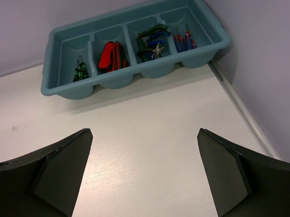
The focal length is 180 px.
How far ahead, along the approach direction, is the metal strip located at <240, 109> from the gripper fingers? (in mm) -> 211
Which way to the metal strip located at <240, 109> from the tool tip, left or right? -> right
